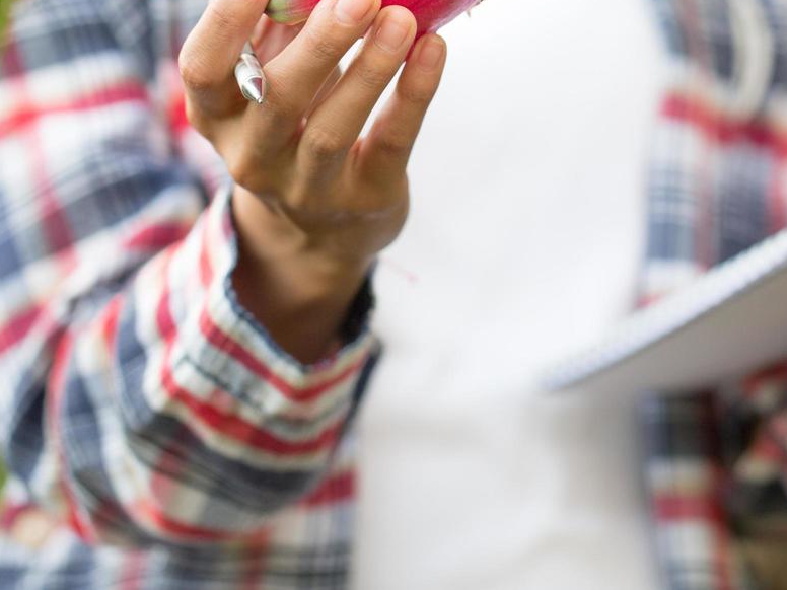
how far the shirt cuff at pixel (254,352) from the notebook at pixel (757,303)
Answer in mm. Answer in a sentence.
The estimated distance from the notebook at pixel (757,303) to the shirt cuff at pixel (254,352) is 221 mm.
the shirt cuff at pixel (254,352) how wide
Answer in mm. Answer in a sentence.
The span of the shirt cuff at pixel (254,352) from edge to edge is 95 mm.
